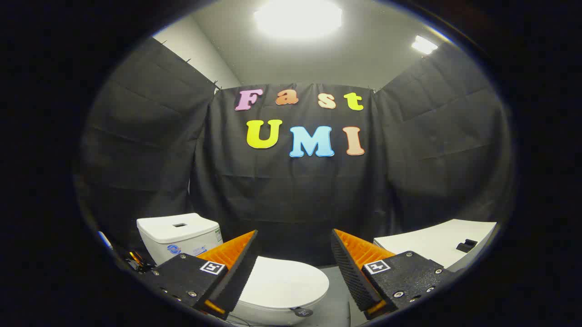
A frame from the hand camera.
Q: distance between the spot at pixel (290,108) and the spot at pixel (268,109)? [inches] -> about 8.1 inches
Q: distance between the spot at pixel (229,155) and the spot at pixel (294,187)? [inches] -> about 24.7 inches
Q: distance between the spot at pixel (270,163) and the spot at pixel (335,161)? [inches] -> about 20.6 inches
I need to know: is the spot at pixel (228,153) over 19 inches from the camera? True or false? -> true
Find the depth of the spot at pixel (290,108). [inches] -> about 49.8 inches
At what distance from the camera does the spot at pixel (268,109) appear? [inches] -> about 49.5 inches
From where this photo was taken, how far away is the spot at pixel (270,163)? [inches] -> about 46.1 inches
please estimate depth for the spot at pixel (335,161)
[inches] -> about 46.5 inches
